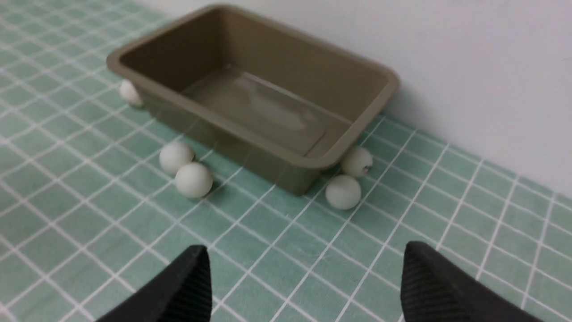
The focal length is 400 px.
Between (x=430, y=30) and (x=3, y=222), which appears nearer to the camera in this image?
(x=3, y=222)

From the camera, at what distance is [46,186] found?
0.39m

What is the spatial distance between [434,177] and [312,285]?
179 millimetres

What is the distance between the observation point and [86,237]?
1.194 ft

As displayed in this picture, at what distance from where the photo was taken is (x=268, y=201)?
15.36 inches

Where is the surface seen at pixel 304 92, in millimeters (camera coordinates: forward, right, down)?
(518, 13, -97)

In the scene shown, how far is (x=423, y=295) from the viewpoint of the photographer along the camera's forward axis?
0.334 ft

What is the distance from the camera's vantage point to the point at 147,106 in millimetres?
438

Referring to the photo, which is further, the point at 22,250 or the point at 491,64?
the point at 491,64

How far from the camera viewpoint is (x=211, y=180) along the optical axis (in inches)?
15.67

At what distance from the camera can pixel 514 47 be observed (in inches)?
16.38

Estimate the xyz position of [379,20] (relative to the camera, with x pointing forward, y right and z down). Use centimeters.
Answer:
(47.9, 10.0, -17.4)

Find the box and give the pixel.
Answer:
[250, 129]

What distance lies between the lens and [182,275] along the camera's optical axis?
95mm

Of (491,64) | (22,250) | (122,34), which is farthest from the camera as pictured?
(122,34)

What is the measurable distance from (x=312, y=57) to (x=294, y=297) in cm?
28.3

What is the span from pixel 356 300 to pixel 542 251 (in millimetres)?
194

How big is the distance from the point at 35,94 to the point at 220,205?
0.26 m
